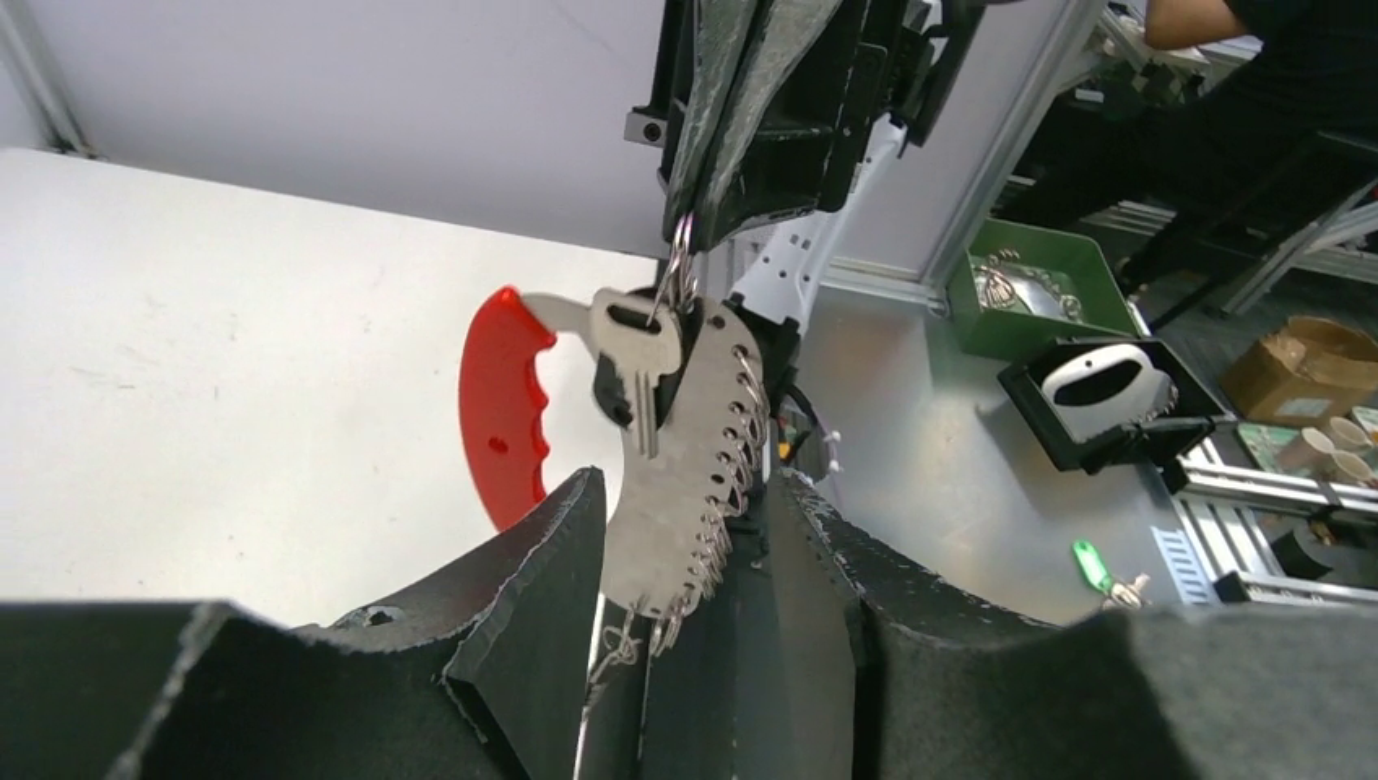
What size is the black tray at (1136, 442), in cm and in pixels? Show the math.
True size ≈ 15.1 cm
Opposite edges: (1078, 339), (1161, 467)
Apparent size = √((1161 - 1078)² + (467 - 339)²) = 153 px
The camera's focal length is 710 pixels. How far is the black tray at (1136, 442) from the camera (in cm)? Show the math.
Depth = focal length · true size / apparent size = 710 · 15.1 / 153 = 70.1 cm
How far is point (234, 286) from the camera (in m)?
0.656
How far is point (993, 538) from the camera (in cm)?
62.6
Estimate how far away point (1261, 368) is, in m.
2.039
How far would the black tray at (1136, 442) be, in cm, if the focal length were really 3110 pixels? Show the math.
Depth = focal length · true size / apparent size = 3110 · 15.1 / 153 = 306.9 cm
